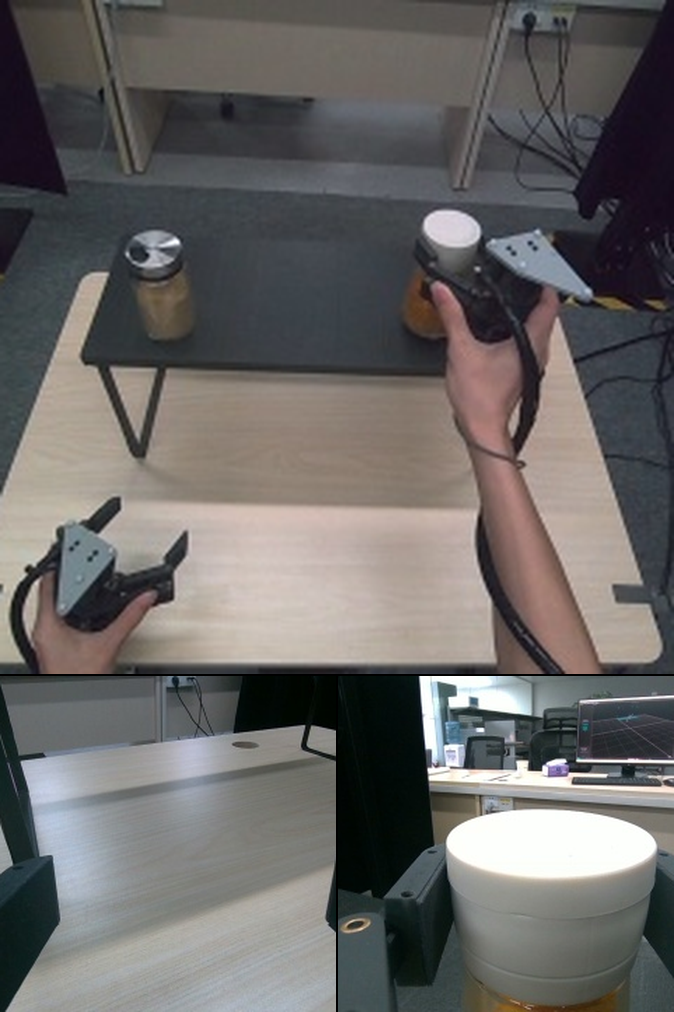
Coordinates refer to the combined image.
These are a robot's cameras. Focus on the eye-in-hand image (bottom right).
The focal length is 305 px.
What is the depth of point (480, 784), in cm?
172.6
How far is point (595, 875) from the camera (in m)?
0.063
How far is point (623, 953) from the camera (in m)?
0.074
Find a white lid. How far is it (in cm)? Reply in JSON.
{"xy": [553, 879], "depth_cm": 6.2}
